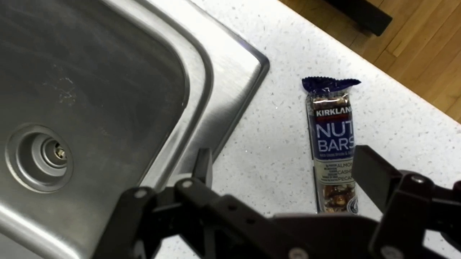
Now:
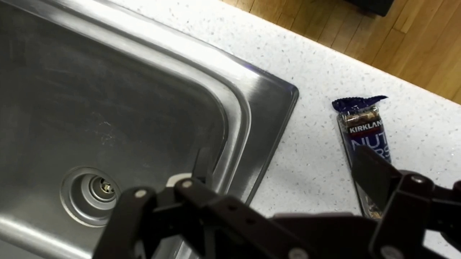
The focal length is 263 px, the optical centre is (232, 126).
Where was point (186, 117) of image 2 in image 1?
[154, 87]
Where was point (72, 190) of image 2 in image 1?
[20, 149]
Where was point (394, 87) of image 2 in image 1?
[369, 76]
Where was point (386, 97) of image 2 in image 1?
[359, 82]
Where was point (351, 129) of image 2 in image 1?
[318, 112]
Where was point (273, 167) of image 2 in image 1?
[231, 144]
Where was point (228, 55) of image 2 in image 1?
[200, 10]
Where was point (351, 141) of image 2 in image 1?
[316, 126]
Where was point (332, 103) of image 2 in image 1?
[303, 80]
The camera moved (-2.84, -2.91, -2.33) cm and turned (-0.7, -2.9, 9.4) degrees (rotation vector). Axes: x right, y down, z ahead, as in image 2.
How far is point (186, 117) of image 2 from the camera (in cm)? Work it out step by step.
Same point in image 1: (154, 87)
Lens distortion: small
Corrected for the turn = (154, 87) rotated by (0.7, 2.9, -9.4) degrees = (163, 96)
Disparity in x = 163 - 186 = -23 px
Pixels from centre = 163 - 232 = -69 px
Depth = (focal length * move right - pixels from centre * move ahead) / disparity = (263 * (-2.84) - (-69) * (-2.33)) / (-23) = (-746.92 - 160.77) / (-23) = -907.69 / (-23) = 39.5 cm
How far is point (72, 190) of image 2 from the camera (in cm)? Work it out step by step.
Same point in image 1: (20, 149)
Lens distortion: small
Corrected for the turn = (20, 149) rotated by (0.7, 2.9, -9.4) degrees = (47, 177)
Disparity in x = 47 - 72 = -25 px
Pixels from centre = 47 - 232 = -185 px
Depth = (focal length * move right - pixels from centre * move ahead) / disparity = (263 * (-2.84) - (-185) * (-2.33)) / (-25) = (-746.92 - 431.05) / (-25) = -1177.97 / (-25) = 47.1 cm
